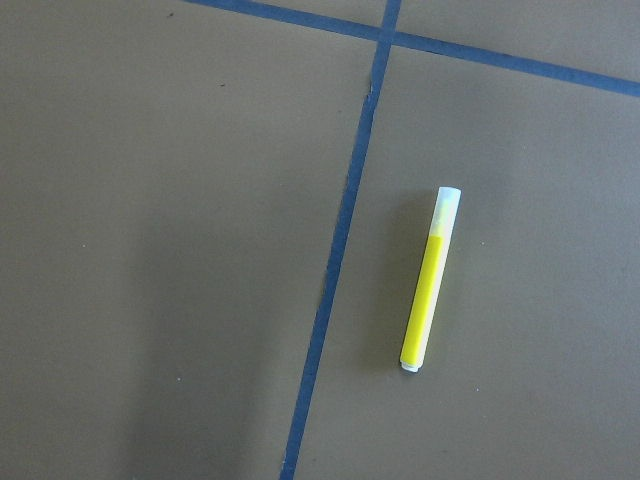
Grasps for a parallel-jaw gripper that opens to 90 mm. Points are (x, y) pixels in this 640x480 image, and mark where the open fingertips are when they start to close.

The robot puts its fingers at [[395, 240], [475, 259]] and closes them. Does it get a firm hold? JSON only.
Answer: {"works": true}

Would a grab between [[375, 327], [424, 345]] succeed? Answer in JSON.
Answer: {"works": false, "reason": "off_balance"}

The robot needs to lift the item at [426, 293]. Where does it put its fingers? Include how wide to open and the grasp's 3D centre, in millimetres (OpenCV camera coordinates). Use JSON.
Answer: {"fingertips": [[403, 272], [454, 284]], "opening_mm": 38, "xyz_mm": [78, 29, 334]}

